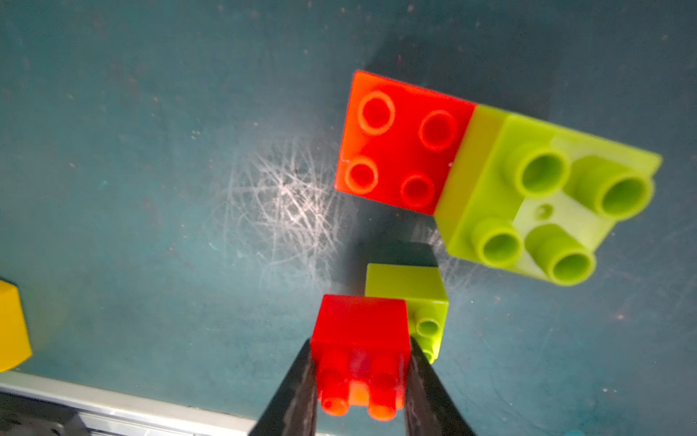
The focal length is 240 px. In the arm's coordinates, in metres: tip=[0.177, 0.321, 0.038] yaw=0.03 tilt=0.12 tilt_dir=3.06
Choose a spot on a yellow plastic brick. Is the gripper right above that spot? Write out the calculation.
Yellow plastic brick: pixel (543, 184)
Where the gripper would land: (353, 354)
Error right in the image ≈ 0.040 m
Error up in the image ≈ 0.070 m
Image right, in the arm's axes = (cos(yaw), sin(yaw)) = (cos(0.03), sin(0.03)) = (1.000, 0.030)
Image up, in the arm's axes = (-sin(yaw), cos(yaw)) = (-0.030, 1.000)
Move = error right * image right + error up * image up = 0.040 * (1.000, 0.030) + 0.070 * (-0.030, 1.000) = (0.038, 0.071) m
Goal = tip + move = (0.177, 0.321) + (0.038, 0.071) = (0.215, 0.392) m
Length of the move = sqrt(0.038^2 + 0.071^2) = 0.081 m
Lined up (within 0.02 m)? 0.081 >= 0.02, so no
